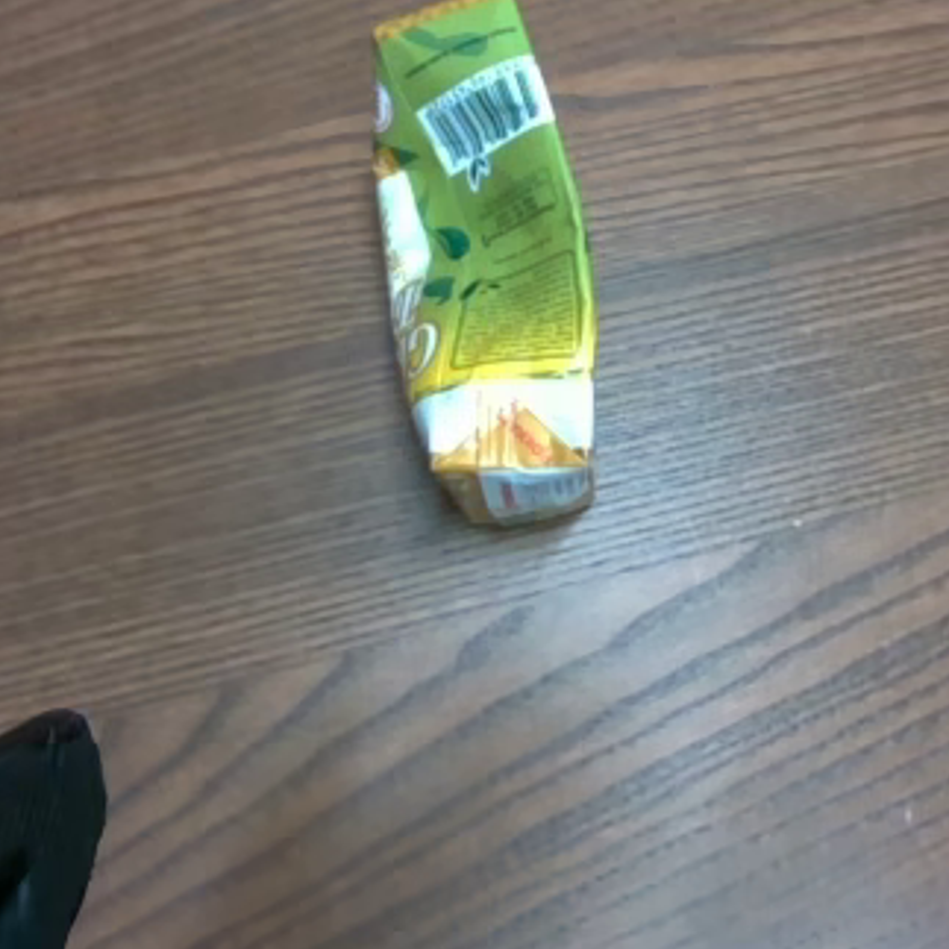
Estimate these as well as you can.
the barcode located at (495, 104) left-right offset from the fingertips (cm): 2.2 left
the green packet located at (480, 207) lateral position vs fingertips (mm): 26 left
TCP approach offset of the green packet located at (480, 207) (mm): 168
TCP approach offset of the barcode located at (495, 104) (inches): 7.1
